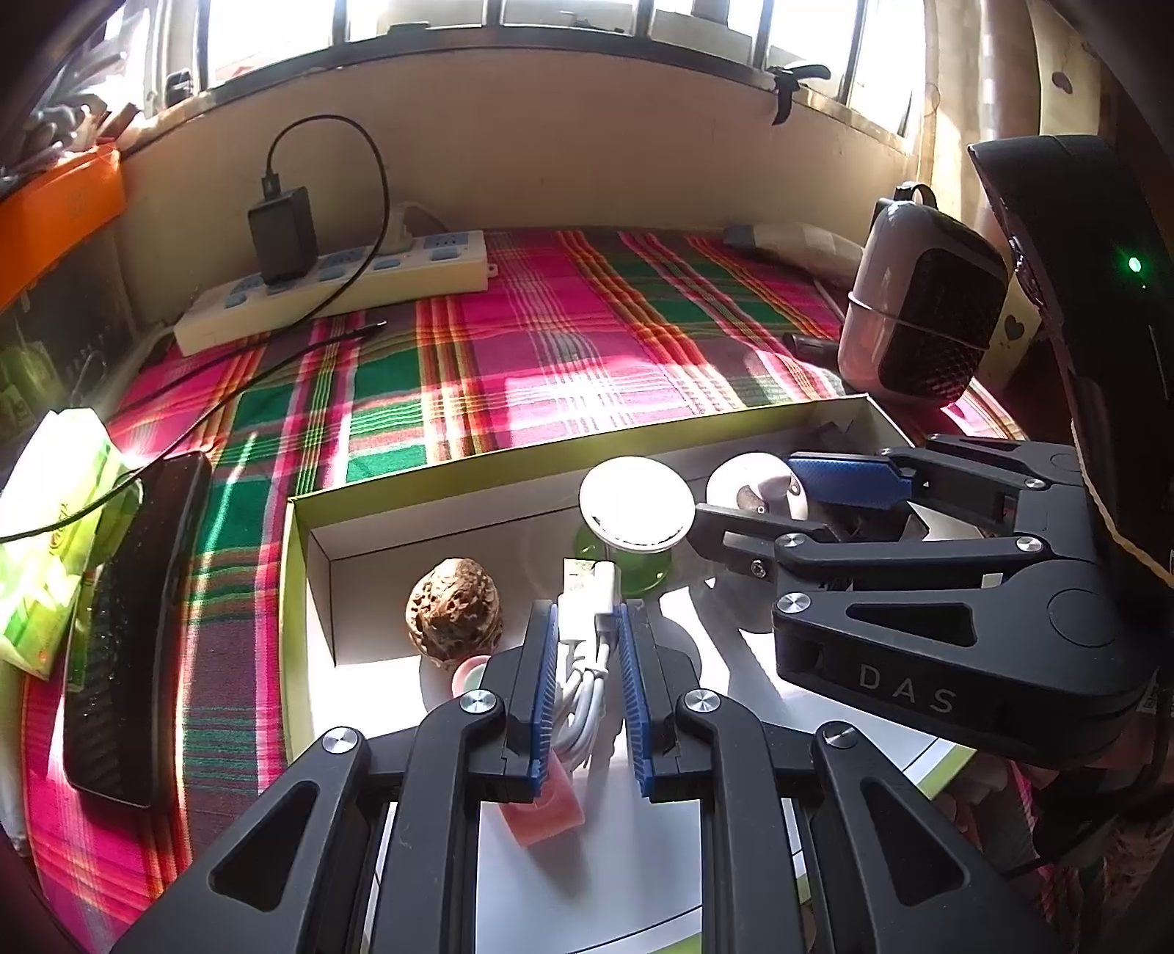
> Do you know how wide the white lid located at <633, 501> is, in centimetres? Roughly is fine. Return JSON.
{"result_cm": 3}
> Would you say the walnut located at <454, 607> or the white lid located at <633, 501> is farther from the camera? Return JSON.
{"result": "white lid"}
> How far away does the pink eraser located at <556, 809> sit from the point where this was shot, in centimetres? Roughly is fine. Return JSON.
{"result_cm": 9}
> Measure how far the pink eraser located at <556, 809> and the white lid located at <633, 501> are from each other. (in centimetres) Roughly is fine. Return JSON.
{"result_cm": 9}
